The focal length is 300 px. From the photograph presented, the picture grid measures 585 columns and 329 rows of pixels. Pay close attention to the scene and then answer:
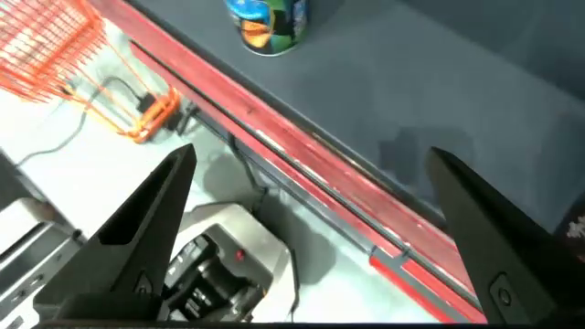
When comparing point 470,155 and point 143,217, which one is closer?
point 143,217

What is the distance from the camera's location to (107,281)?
0.227 ft

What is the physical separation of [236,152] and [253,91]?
3.005 feet

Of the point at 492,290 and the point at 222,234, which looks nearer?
the point at 492,290

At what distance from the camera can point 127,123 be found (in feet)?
4.441

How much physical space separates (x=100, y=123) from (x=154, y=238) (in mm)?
1613

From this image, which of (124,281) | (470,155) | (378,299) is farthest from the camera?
(378,299)

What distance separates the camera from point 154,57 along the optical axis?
33.9 centimetres

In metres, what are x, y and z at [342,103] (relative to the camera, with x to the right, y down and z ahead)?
(0.041, -0.050, 0.266)

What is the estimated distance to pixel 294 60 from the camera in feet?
0.916

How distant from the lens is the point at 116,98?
1.389m

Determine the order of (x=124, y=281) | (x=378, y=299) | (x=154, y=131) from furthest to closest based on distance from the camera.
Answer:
(x=154, y=131) > (x=378, y=299) > (x=124, y=281)

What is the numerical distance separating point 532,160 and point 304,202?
87.8 centimetres

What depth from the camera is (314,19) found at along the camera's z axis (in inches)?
11.29

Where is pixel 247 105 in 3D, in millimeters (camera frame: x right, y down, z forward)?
(-44, -52, 283)

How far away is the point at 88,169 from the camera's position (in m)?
1.380

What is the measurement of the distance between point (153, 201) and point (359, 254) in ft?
3.528

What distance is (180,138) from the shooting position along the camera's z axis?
132.8 centimetres

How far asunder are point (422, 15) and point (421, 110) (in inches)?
3.56

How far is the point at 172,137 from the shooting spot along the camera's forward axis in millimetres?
1330

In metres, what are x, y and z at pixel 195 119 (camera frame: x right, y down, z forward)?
(-0.405, -0.173, 1.245)

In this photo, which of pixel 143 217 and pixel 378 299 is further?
pixel 378 299

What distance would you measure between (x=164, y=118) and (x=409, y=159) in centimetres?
115.9
